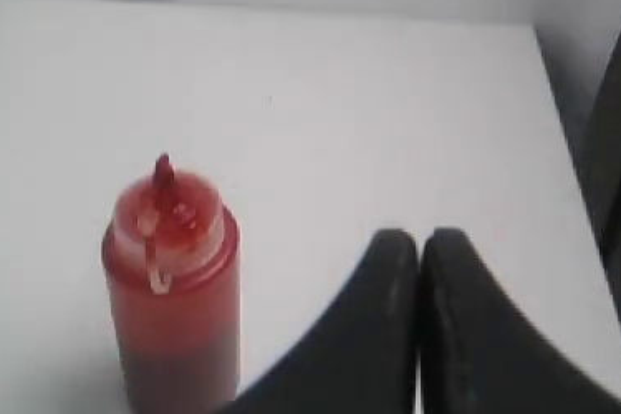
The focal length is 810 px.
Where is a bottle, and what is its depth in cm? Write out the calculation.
Position in the image: (173, 303)
Edges: (110, 293), (239, 293)
Size in pixels = 239 − 110 = 129 px
Physical size ≈ 6.8 cm
Distance from the camera = focal length × physical size / size in pixels = 810 × 6.8 / 129 = 42.7 cm
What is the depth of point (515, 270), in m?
0.64
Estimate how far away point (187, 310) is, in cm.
42.9
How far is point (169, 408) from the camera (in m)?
0.49
